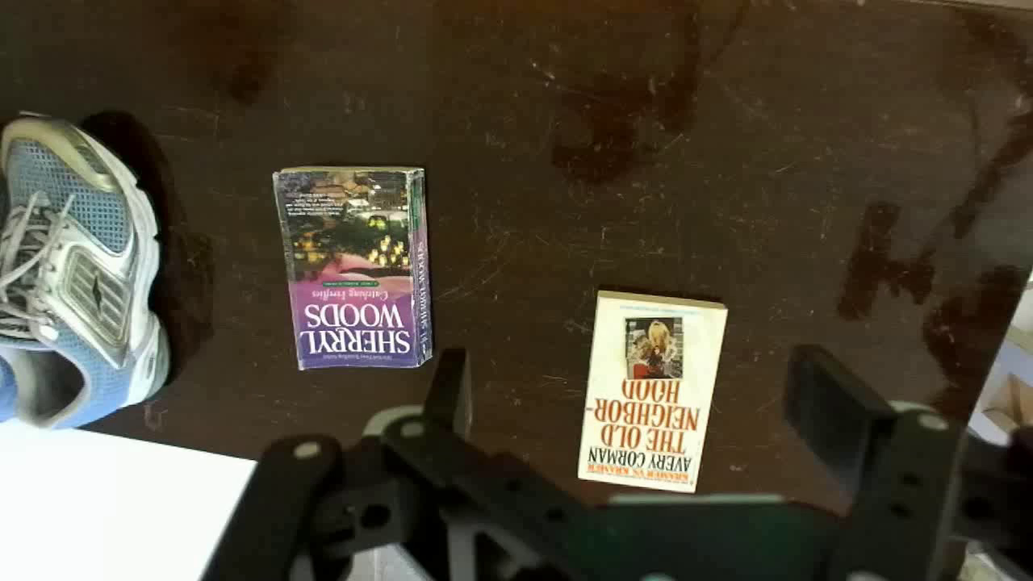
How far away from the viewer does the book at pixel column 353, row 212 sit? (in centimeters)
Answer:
47.8 cm
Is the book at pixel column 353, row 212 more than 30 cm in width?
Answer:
No
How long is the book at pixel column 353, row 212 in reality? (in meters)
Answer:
0.172 m
